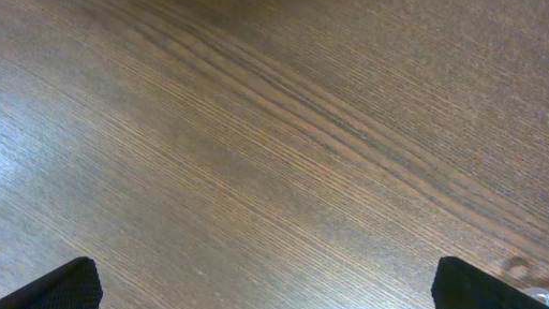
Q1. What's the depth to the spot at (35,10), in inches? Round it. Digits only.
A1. 11

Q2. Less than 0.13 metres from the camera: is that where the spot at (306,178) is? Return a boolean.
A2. False

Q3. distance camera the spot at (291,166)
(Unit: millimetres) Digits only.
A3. 266

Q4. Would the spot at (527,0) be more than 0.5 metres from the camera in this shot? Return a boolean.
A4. False

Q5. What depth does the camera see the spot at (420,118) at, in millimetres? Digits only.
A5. 259

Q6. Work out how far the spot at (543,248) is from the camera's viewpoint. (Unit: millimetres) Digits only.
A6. 252

